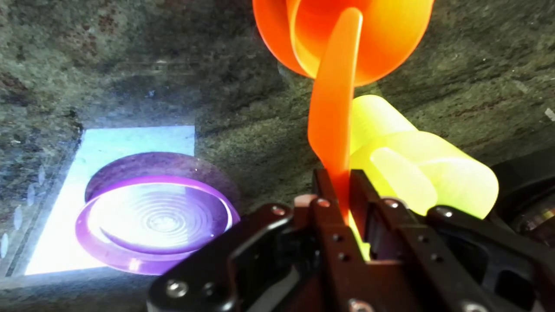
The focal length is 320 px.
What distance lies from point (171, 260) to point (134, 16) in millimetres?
325

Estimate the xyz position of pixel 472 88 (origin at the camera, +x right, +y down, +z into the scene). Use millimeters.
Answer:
(199, -72, 328)

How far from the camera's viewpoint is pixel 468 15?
272 millimetres

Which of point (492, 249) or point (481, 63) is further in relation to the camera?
point (481, 63)

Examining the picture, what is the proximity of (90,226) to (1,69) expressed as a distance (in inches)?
7.59

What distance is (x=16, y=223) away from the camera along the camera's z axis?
35.6 cm

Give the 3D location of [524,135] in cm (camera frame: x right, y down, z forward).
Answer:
(30.2, -2.7, 39.3)

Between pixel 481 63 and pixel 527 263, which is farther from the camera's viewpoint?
pixel 481 63

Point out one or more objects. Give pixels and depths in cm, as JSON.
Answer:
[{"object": "orange knife", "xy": [331, 112], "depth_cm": 16.3}, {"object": "bowl", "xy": [269, 21], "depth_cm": 21.0}]

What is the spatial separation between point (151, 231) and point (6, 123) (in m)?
0.190

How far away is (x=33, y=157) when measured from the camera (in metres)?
0.299

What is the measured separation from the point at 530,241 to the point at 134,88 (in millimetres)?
276

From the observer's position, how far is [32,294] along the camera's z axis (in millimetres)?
463

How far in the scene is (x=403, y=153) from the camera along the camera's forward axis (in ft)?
0.622

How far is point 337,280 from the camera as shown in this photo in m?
0.077

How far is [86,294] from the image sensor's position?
0.487 metres

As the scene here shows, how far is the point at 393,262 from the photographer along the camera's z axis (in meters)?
0.097
